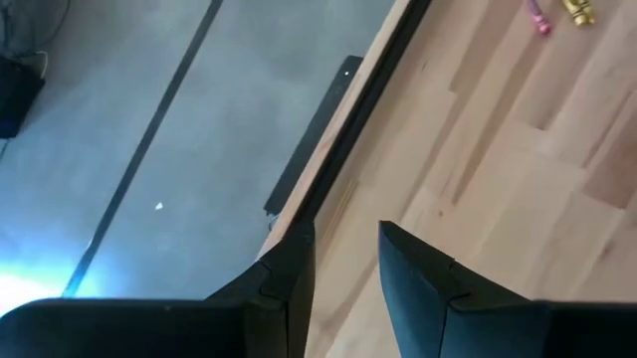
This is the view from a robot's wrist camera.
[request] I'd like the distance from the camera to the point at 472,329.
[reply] around 52 mm
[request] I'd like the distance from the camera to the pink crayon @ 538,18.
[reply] around 355 mm
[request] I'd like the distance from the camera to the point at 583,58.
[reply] around 337 mm
